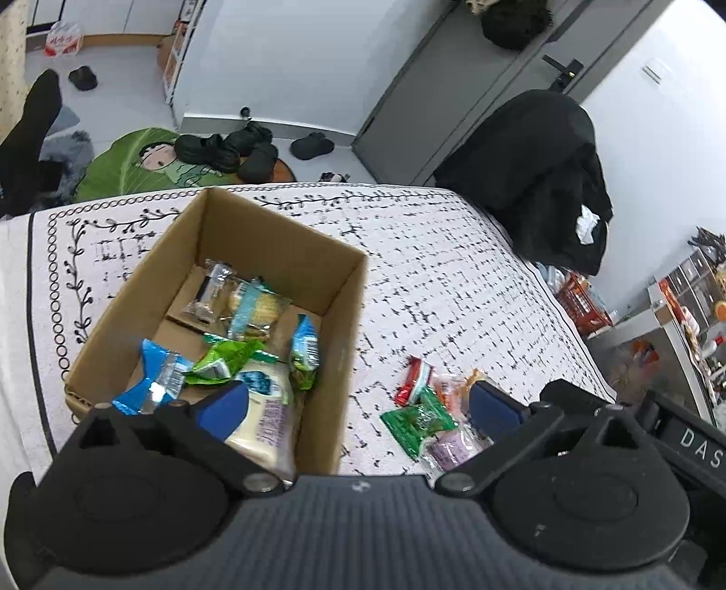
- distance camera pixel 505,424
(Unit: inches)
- I'd estimate 4.2 in.
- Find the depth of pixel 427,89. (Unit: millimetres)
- Approximately 1279 mm.
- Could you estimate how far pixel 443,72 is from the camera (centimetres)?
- Depth: 120.0 cm.
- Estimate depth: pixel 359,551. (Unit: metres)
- Looks like 0.043 m.
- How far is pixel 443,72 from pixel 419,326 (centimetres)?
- I'd say 134.2 cm.
